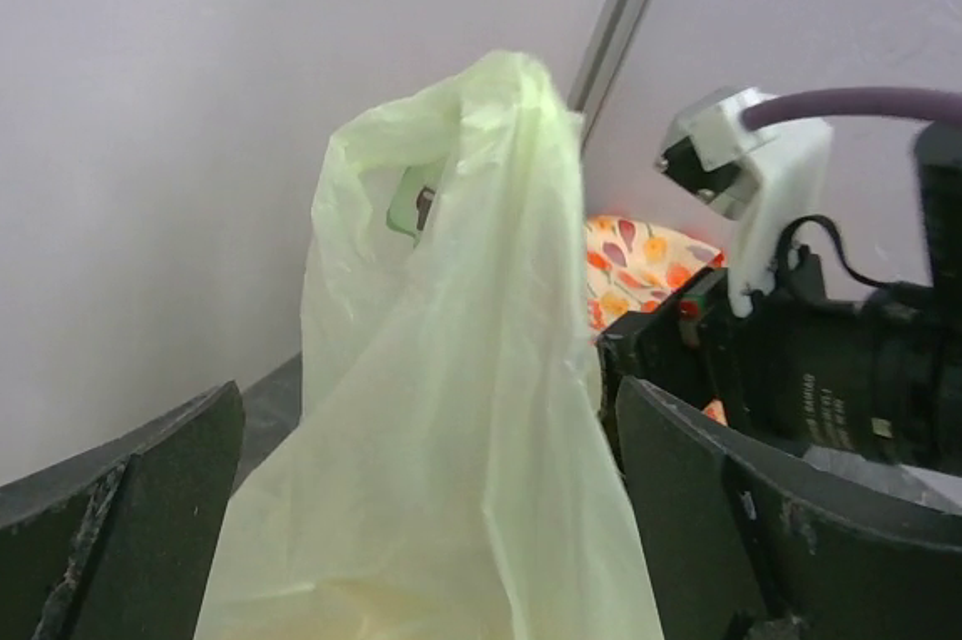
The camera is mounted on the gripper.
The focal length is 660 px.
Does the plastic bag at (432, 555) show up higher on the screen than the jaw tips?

No.

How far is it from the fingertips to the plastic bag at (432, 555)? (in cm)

It measures 9.7 centimetres.

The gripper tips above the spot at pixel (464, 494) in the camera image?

Yes.

